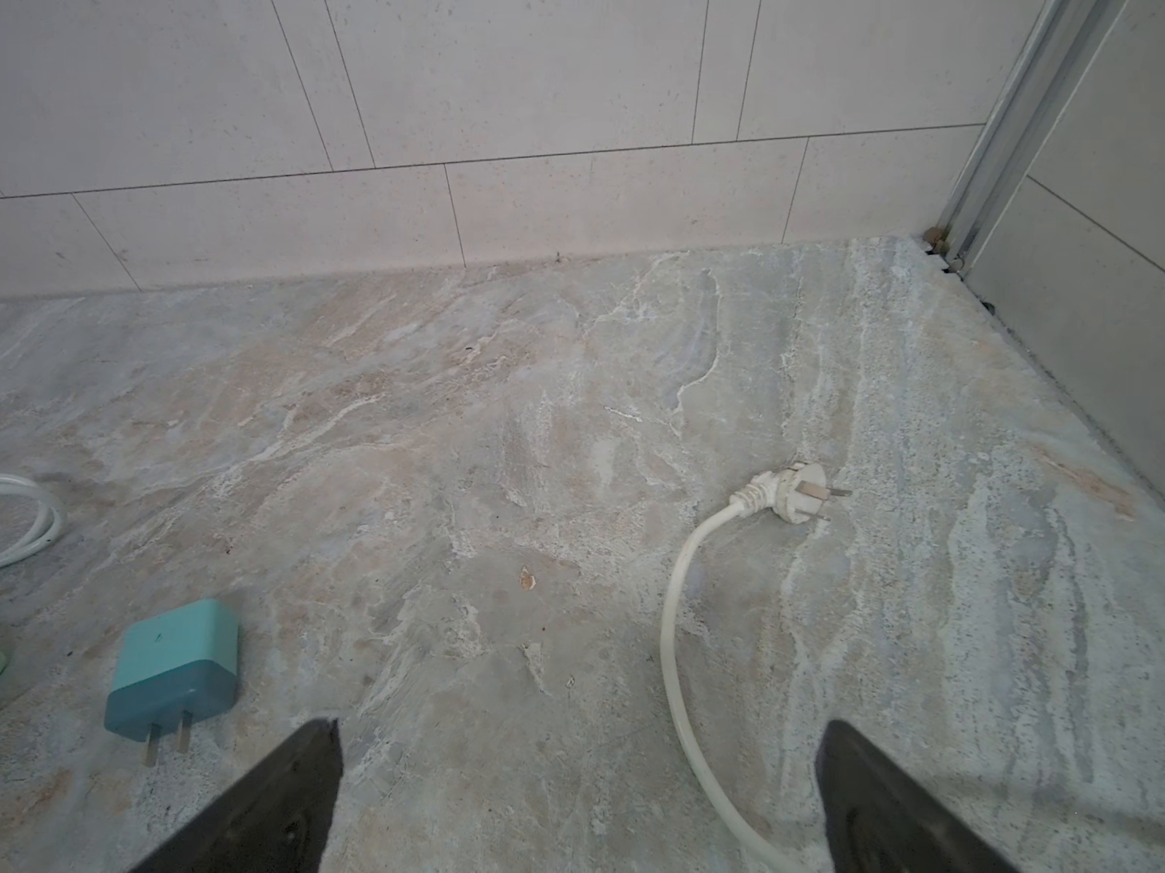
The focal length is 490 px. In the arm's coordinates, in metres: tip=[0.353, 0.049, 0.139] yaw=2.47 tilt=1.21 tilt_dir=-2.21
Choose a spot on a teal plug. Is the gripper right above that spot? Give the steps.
Teal plug: at (175, 668)
Going straight down, the gripper lands at: (587, 848)
Error right in the picture: about -0.176 m
Error up in the picture: about 0.059 m
Picture right, in the arm's axes = (cos(yaw), sin(yaw)) = (cos(2.47), sin(2.47)) = (-0.783, 0.622)
Picture up, in the arm's axes = (-sin(yaw), cos(yaw)) = (-0.622, -0.783)
Move = error right * picture right + error up * picture up = -0.176 * (-0.783, 0.622) + 0.059 * (-0.622, -0.783) = (0.101, -0.156) m
New position = tip + move = (0.353, 0.049) + (0.101, -0.156) = (0.454, -0.107) m
Length of the move = sqrt(0.101^2 + (-0.156)^2) = 0.186 m
Lined up (within 0.02 m)? 0.186 >= 0.02, so no
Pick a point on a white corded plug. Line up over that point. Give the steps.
White corded plug: at (792, 495)
Going straight down, the gripper lands at: (587, 848)
Error right in the picture: about 0.113 m
Error up in the picture: about 0.134 m
Picture right, in the arm's axes = (cos(yaw), sin(yaw)) = (cos(2.47), sin(2.47)) = (-0.783, 0.622)
Picture up, in the arm's axes = (-sin(yaw), cos(yaw)) = (-0.622, -0.783)
Move = error right * picture right + error up * picture up = 0.113 * (-0.783, 0.622) + 0.134 * (-0.622, -0.783) = (-0.172, -0.035) m
New position = tip + move = (0.353, 0.049) + (-0.172, -0.035) = (0.181, 0.014) m
Length of the move = sqrt((-0.172)^2 + (-0.035)^2) = 0.176 m
Lined up already (within 0.02 m)? 0.176 >= 0.02, so no
